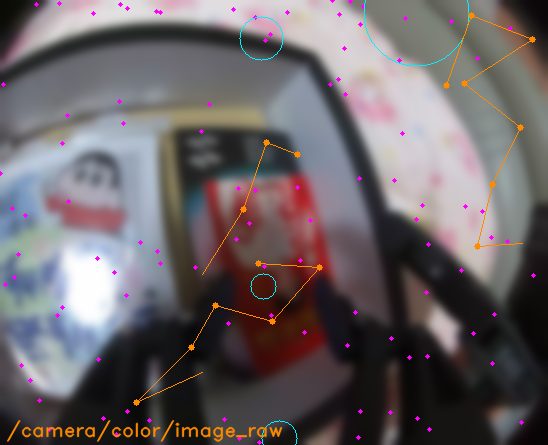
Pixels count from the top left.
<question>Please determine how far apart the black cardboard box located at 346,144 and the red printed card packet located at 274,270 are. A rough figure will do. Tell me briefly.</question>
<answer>Just about 11 cm.</answer>
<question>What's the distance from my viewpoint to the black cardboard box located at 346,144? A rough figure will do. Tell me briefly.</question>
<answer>Estimated at 15 cm.</answer>
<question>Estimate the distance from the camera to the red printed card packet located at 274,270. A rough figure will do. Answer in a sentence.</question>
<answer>That's 15 cm.</answer>
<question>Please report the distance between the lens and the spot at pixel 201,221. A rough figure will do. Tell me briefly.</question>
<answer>13 cm from the camera.</answer>
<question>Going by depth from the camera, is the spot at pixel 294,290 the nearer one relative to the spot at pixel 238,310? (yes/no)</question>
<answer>No.</answer>
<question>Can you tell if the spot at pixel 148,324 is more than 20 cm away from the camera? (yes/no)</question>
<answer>No.</answer>
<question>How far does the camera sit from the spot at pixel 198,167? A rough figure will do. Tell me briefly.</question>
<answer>Somewhere near 14 cm.</answer>
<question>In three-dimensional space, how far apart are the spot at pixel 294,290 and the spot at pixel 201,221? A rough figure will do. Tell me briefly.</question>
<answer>Estimated: 8 cm.</answer>
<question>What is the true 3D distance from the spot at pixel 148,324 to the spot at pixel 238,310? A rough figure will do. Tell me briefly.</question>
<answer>Roughly 6 cm in a straight line.</answer>
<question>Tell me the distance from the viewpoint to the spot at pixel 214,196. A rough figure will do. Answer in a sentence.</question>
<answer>The camera is 14 cm from the spot at pixel 214,196.</answer>
